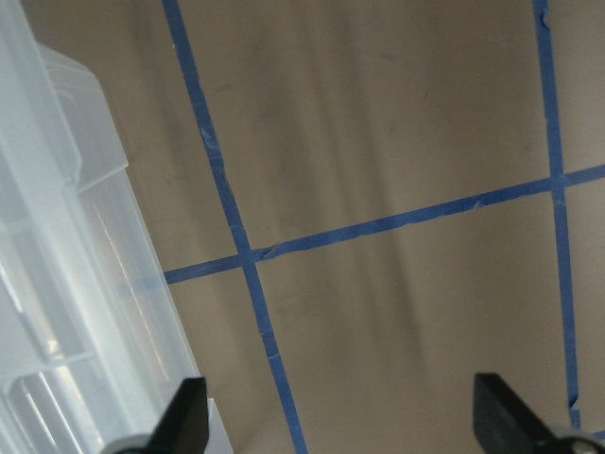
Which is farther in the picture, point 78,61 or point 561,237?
point 561,237

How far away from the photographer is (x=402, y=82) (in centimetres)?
29.8

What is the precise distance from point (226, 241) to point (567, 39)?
27.4 centimetres

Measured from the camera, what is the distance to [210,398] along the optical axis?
351 millimetres

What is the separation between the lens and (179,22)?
28.0cm

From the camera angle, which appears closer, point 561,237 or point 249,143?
point 249,143

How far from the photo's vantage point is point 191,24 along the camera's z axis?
0.280 metres

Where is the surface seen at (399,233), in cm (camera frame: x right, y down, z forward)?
(7.0, 0.5, 32.7)

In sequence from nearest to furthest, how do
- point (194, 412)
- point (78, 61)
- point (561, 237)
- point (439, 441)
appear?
1. point (194, 412)
2. point (78, 61)
3. point (561, 237)
4. point (439, 441)

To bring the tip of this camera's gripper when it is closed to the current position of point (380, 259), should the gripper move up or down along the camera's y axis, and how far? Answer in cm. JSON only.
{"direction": "up", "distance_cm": 3.3}

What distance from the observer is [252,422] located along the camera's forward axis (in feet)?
1.184

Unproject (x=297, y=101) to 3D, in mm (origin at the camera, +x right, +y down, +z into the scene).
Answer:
(-5, -85, 297)

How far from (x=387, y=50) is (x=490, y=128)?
9.2cm

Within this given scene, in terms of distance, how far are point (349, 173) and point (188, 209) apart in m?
0.117

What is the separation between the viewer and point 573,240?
0.338 m

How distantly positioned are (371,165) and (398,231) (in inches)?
2.11

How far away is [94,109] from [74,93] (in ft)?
0.050

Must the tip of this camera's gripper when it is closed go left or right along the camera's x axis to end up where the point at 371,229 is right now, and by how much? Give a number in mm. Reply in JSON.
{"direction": "right", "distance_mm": 37}

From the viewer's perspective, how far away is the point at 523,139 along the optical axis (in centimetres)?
31.4

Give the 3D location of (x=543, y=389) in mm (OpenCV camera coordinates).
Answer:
(203, 138, 373)

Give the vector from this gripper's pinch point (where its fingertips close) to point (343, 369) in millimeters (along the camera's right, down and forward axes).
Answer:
(20, 57, 194)

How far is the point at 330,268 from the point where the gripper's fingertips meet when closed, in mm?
172

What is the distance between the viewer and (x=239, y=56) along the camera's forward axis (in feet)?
0.942

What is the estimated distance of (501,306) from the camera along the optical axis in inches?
13.73

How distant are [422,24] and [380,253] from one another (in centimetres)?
16.0

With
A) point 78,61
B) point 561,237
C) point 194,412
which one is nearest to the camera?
point 194,412

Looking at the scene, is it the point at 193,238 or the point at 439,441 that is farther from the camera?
the point at 439,441
